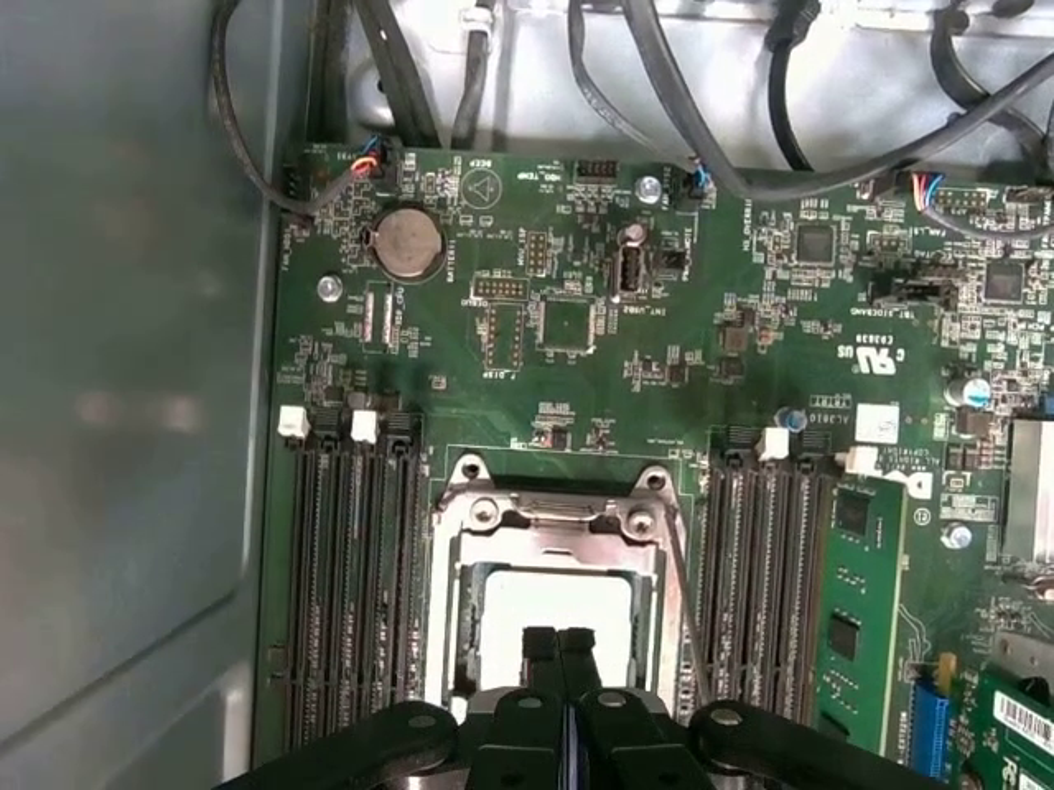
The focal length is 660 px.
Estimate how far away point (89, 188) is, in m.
0.118
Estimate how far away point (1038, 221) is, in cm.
19.7
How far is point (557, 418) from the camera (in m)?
0.199
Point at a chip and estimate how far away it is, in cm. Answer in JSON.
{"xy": [814, 250], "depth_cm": 19.7}
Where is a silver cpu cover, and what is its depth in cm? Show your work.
Pixel: (583, 560)
Edge pixels: (431, 579), (679, 587)
Size in pixels = √((679 − 431)² + (587 − 579)²) = 248 px
True size ≈ 7.5 cm
Depth = focal length × true size / size in pixels = 660 × 7.5 / 248 = 20.0 cm
